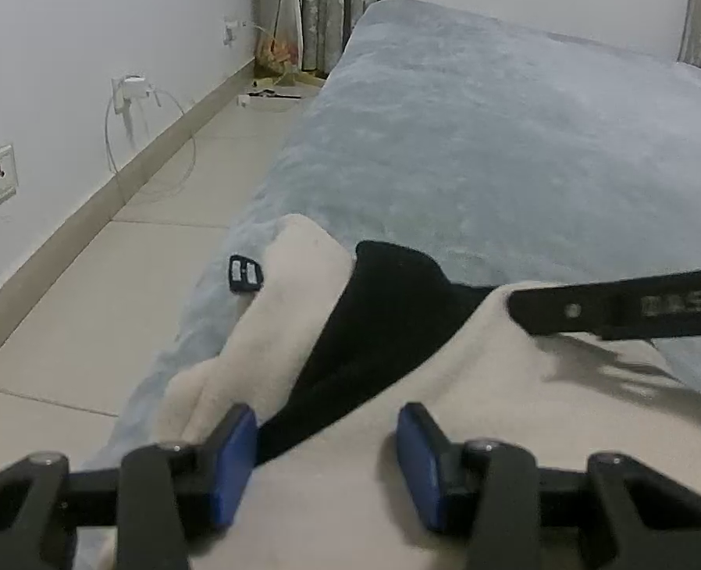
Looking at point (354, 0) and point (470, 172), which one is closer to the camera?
point (470, 172)

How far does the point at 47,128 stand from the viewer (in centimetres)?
109.6

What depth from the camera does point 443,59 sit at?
1.06 m

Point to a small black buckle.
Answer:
(247,274)

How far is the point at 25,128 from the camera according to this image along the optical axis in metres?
1.02

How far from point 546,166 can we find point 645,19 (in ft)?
7.77

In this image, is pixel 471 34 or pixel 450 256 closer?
pixel 450 256

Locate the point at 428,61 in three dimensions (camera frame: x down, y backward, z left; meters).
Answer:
(-0.420, -1.033, -0.149)

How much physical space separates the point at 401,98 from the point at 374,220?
1.173ft

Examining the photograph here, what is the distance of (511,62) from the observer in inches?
43.23

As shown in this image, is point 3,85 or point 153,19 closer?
point 3,85

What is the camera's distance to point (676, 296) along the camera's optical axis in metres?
0.17

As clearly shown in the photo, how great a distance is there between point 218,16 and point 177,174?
0.70m

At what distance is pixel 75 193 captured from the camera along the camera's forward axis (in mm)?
1249

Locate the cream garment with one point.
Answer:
(510, 413)

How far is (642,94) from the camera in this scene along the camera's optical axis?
100.8 cm

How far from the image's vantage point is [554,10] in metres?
2.37

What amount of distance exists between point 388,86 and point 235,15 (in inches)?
63.21

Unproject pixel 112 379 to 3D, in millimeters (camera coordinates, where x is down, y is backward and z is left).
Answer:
(171, -984, 431)

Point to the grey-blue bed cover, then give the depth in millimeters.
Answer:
[549, 155], 646 millimeters
